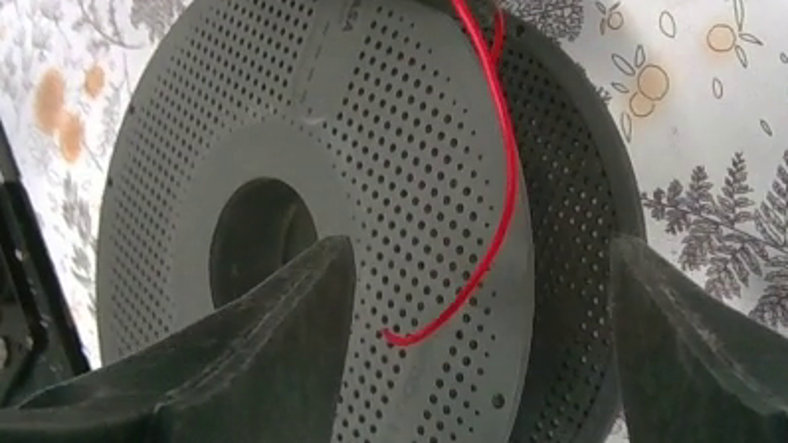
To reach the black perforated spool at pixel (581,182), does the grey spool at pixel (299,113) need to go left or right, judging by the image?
Right
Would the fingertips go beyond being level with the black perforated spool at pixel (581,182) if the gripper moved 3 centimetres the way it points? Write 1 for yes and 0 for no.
0
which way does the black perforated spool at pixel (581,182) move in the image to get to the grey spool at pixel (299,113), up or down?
Up
